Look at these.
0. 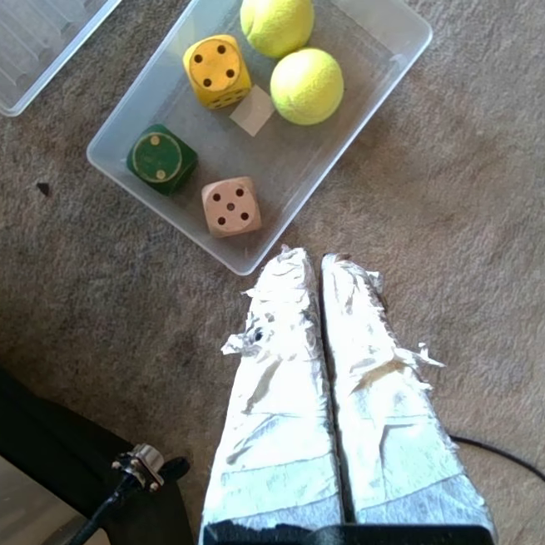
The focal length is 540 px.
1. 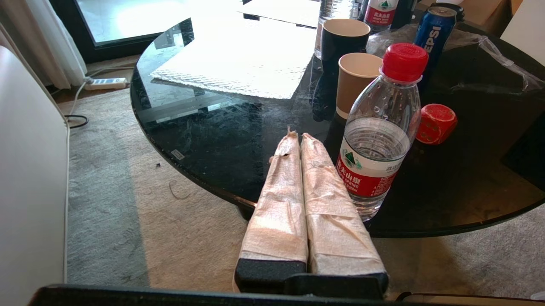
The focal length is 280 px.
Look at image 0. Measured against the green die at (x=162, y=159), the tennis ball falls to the right in the image.
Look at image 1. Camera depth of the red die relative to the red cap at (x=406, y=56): farther.
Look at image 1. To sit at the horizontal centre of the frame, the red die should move left.
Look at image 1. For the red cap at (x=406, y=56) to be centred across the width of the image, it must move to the left.
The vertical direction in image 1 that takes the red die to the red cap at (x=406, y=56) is up.
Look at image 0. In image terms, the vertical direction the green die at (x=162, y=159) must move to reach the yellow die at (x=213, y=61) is up.
